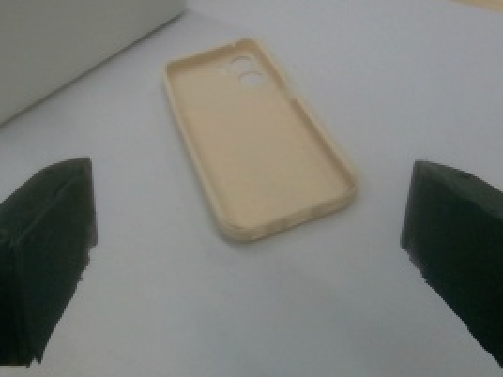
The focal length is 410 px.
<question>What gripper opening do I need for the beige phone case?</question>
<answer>8.1 centimeters</answer>
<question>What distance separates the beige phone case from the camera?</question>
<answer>24.6 centimeters</answer>
